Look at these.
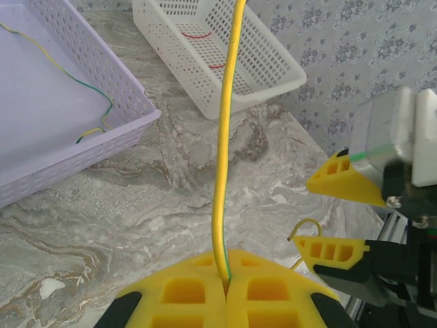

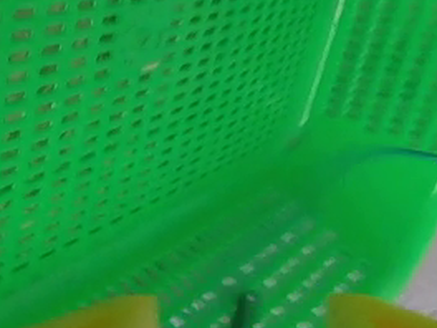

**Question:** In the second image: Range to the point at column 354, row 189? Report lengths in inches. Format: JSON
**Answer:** {"result_in": 13.8}

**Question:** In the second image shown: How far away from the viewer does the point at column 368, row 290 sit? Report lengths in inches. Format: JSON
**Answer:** {"result_in": 12.7}

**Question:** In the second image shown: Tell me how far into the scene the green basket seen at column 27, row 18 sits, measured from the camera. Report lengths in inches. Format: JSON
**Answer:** {"result_in": 7.1}

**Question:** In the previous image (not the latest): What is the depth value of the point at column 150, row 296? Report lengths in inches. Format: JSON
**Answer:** {"result_in": 2.4}

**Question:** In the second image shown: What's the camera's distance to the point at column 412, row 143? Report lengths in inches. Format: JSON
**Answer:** {"result_in": 13.1}

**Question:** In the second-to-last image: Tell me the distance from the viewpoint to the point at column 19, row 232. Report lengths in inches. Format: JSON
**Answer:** {"result_in": 11.1}

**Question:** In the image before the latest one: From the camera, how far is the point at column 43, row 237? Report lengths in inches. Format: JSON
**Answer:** {"result_in": 11.4}

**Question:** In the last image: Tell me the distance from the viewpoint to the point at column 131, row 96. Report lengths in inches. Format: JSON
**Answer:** {"result_in": 9.3}

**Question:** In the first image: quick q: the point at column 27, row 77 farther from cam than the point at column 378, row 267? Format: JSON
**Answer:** {"result": true}

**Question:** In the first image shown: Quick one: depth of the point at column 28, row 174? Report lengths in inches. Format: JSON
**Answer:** {"result_in": 9.5}

